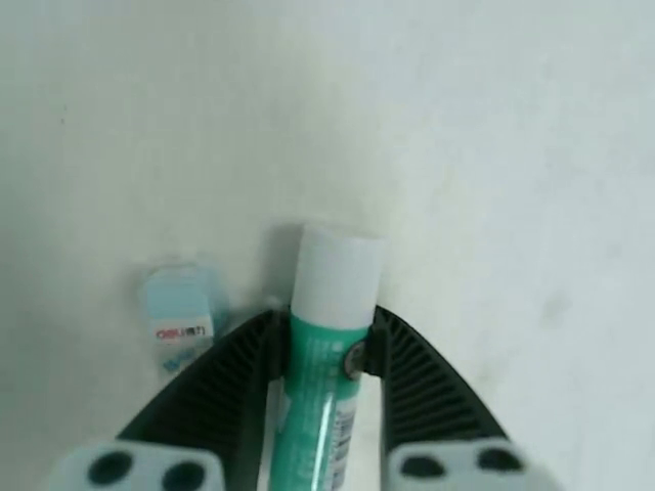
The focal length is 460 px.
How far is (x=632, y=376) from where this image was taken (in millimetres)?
146

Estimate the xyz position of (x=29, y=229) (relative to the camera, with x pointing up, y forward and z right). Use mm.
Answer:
(5, 131, -88)

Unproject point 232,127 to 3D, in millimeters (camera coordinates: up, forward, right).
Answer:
(33, 128, -29)

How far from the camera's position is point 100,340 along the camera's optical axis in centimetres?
13.9

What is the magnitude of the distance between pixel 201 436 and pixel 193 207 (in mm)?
68

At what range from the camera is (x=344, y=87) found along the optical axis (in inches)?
5.00

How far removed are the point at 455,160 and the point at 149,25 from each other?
0.297ft

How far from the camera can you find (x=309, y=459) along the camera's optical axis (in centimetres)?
12.1

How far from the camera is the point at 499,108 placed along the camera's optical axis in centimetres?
12.9

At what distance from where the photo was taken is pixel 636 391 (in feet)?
0.48

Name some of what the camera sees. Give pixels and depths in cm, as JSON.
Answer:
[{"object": "teal glue stick", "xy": [331, 307], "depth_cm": 12.0}, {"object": "small pale blue eraser", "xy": [181, 315], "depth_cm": 13.0}]

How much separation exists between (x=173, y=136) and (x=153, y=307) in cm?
4.8

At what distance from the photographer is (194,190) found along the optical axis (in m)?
0.13

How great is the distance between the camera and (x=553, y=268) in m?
0.14

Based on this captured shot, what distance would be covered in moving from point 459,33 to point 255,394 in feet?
0.35
